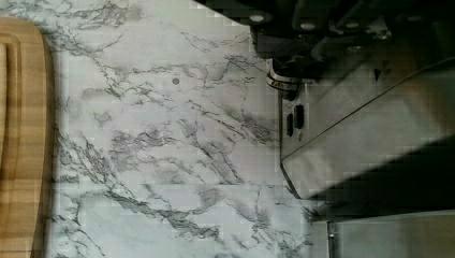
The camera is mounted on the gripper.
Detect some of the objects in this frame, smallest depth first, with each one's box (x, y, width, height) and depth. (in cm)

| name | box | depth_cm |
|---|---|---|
| silver metal appliance | [280, 22, 175, 176] | 14.6 |
| wooden cutting board | [0, 18, 54, 240] | 23.6 |

